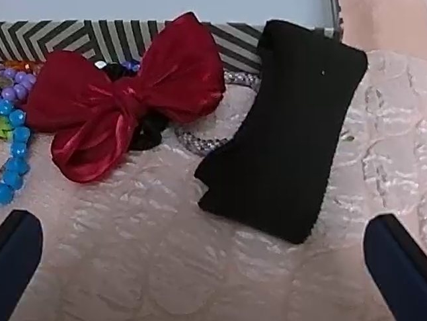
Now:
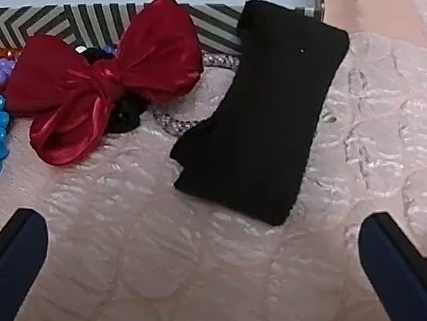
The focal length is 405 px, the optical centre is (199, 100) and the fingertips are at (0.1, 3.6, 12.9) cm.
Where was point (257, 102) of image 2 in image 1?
[278, 121]
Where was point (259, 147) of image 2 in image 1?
[282, 168]
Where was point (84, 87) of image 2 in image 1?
[107, 105]
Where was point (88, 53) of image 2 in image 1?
[108, 69]
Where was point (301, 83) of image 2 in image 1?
[321, 103]
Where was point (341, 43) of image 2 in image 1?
[360, 63]
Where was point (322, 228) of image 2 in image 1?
[342, 246]
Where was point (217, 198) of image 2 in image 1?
[240, 218]
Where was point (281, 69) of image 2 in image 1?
[301, 90]
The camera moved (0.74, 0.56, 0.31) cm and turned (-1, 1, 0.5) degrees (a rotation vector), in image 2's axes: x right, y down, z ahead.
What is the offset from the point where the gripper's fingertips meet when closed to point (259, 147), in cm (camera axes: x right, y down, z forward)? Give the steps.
In image 1: (282, 168)
Lens distortion: too large to triangulate
Depth by eye ~ 15.3 cm
Right of the camera = (x - centre x) * depth / focal length = (259 - 199) * 15.3 / 405 = 2.3 cm
Down from the camera = (y - centre y) * depth / focal length = (147 - 100) * 15.3 / 405 = 1.8 cm
Offset = (right, down, depth) - fingertips = (2.3, 1.8, 15.3) - (0.1, 3.6, 12.9) = (2.2, -1.8, 2.4) cm
Between the fingers? no
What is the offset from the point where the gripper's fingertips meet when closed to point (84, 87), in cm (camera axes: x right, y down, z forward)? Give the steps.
In image 1: (107, 105)
Lens distortion: too large to triangulate
Depth by eye ~ 19.0 cm
Right of the camera = (x - centre x) * depth / focal length = (84 - 199) * 19.0 / 405 = -5.4 cm
Down from the camera = (y - centre y) * depth / focal length = (87 - 100) * 19.0 / 405 = -0.6 cm
Offset = (right, down, depth) - fingertips = (-5.4, -0.6, 19.0) - (0.1, 3.6, 12.9) = (-5.5, -4.2, 6.1) cm
Between the fingers? no
